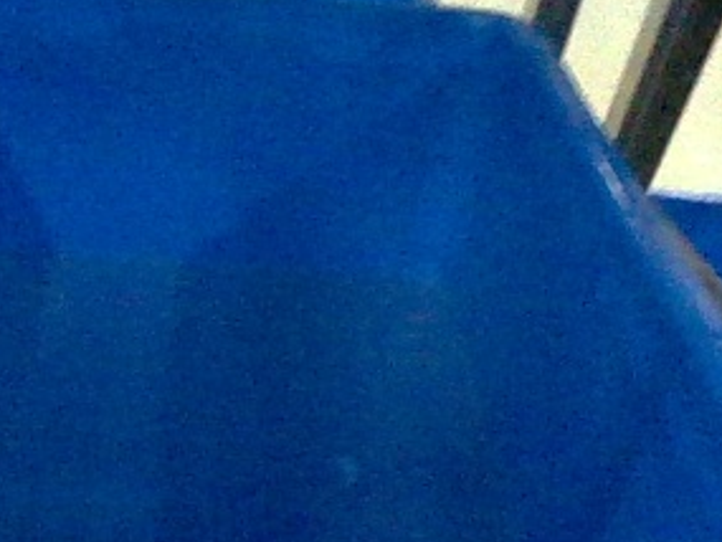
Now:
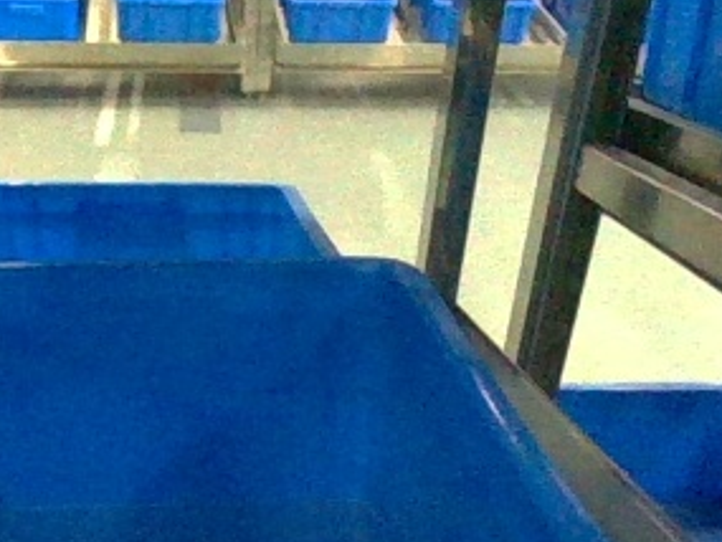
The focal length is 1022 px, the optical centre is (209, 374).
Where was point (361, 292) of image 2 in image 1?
[470, 49]
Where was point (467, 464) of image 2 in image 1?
[571, 249]
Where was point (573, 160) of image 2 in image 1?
out of view
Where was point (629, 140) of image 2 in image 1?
out of view
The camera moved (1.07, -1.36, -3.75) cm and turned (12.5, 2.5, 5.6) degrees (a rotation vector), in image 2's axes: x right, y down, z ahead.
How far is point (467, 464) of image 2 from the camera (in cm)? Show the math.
In image 1: (571, 249)
Lens distortion: small
Corrected for the turn = (571, 249) rotated by (-12.5, -2.5, -5.6) degrees = (517, 441)
Parallax in x = 517 − 467 = 50 px
Pixels from centre = 517 − 209 = 308 px
Depth = (focal length × move right − pixels from centre × move ahead) ÷ parallax = (1022 × 1.07 − 308 × (-3.75)) ÷ 50 = (1093.54 − (-1155)) ÷ 50 = 2248.54 ÷ 50 = 45.0 cm
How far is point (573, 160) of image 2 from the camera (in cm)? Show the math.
In image 1: out of view, so can't triangulate
Depth by eye ≈ 94.9 cm
